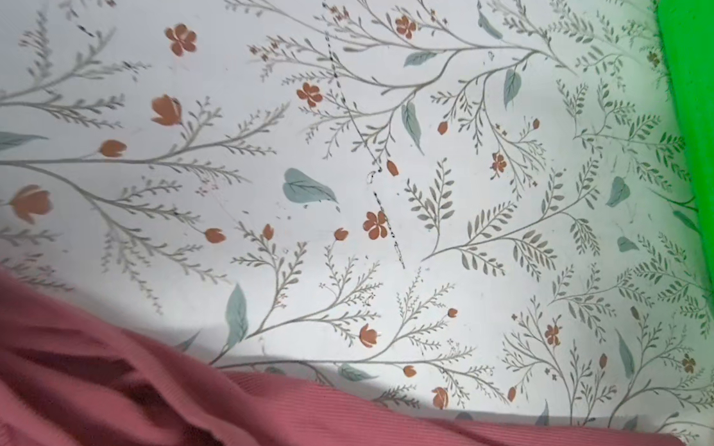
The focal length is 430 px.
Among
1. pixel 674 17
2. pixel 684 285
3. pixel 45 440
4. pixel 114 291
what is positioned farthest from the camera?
pixel 674 17

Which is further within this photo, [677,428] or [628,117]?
[628,117]

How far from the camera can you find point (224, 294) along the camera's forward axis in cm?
20.5

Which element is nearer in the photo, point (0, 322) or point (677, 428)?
point (0, 322)

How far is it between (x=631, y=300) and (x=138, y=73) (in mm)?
337

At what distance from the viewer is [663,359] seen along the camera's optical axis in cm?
30.6

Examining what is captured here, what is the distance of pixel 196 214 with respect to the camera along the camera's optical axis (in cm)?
20.8

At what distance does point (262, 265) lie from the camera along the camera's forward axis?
0.704 ft

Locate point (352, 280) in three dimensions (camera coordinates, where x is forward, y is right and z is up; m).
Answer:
(0.231, -0.004, -0.030)

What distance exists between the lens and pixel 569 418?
0.263 metres

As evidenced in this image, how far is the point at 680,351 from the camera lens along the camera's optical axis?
314mm

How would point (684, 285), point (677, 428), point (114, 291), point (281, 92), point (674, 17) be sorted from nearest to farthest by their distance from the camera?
1. point (114, 291)
2. point (281, 92)
3. point (677, 428)
4. point (684, 285)
5. point (674, 17)

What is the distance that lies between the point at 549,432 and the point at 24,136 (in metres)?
0.310

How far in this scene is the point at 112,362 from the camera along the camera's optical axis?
7.04 inches

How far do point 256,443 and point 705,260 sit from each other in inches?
14.24

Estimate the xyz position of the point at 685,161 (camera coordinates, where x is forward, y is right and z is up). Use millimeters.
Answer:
(366, 266, 45)

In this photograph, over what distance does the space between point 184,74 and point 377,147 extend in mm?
110

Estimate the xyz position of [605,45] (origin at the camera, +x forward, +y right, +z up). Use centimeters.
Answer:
(35.9, 19.6, 13.1)

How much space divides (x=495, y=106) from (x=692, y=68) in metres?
0.197

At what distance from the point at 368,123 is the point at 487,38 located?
0.118m

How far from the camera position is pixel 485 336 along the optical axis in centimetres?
25.5

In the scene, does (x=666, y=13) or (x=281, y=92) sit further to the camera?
(x=666, y=13)

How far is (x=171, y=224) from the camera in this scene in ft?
0.665
